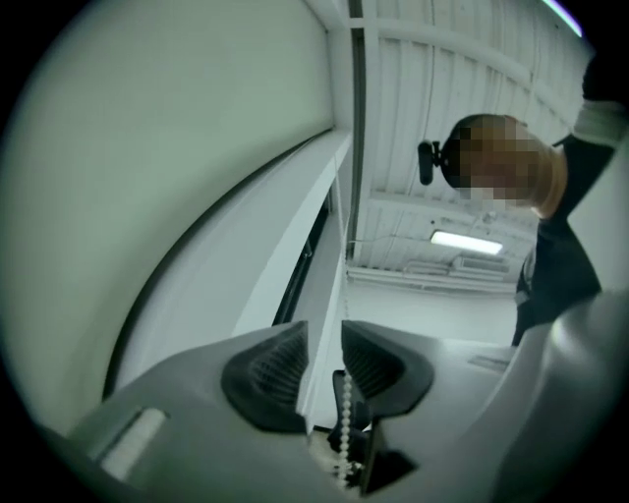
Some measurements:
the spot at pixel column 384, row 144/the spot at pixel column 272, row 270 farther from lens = spot at pixel column 384, row 144
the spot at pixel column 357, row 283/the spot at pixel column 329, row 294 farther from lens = spot at pixel column 357, row 283
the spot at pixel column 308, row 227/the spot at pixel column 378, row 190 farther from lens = spot at pixel column 378, row 190
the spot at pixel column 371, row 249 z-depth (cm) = 236
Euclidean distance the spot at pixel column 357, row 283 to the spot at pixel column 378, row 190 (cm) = 166
